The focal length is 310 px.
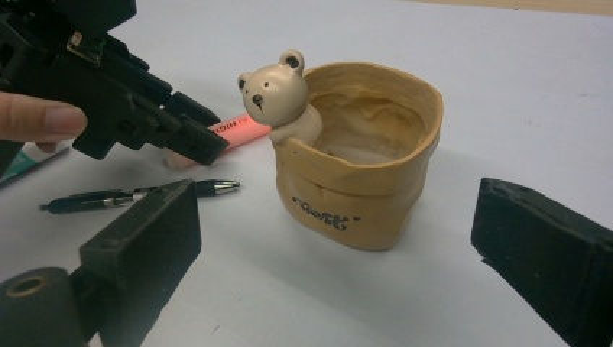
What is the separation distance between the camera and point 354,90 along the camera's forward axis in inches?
6.64

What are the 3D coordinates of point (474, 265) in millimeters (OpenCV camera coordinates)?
(88, 48, 162)

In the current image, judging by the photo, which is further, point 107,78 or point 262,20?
point 262,20

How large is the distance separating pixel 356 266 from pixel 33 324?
5.68 inches

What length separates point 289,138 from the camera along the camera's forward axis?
5.14 inches

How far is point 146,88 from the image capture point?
0.218m

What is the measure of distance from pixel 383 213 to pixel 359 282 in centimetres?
4.7

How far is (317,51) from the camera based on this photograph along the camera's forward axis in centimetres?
31.7

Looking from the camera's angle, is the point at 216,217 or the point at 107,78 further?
the point at 216,217

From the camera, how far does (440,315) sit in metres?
0.150

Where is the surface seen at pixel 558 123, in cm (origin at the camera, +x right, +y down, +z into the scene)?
(17.3, -3.4, 21.2)

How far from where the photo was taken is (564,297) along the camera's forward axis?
0.219ft

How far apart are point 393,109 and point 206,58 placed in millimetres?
250

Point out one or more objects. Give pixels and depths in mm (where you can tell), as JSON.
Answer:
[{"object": "black pen", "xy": [136, 195]}, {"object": "tan pot", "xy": [362, 180], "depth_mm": 125}]

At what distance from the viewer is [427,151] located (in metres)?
0.123

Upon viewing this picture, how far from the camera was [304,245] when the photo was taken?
0.185m

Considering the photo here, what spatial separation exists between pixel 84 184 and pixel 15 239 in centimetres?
5.5

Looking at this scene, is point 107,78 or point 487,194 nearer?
point 487,194
